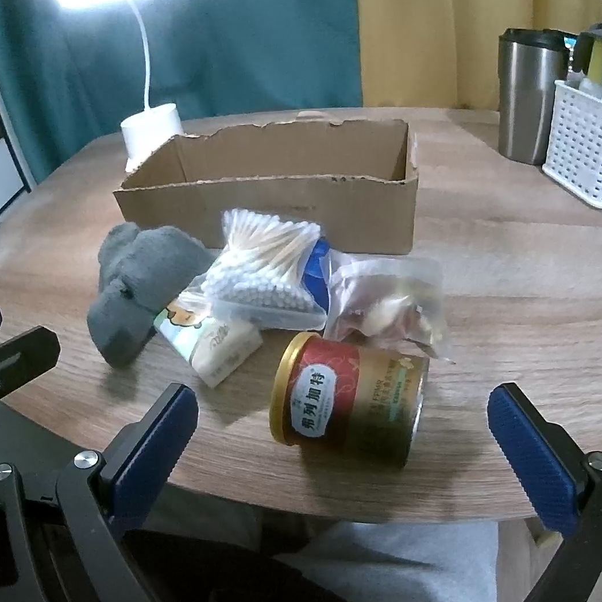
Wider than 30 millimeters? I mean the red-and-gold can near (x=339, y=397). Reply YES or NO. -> YES.
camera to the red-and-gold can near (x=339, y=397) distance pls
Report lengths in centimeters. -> 13.8 centimeters.
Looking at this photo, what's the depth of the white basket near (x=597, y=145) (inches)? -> 10.5 inches.
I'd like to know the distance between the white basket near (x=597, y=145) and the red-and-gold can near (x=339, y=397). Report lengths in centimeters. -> 34.1 centimeters.
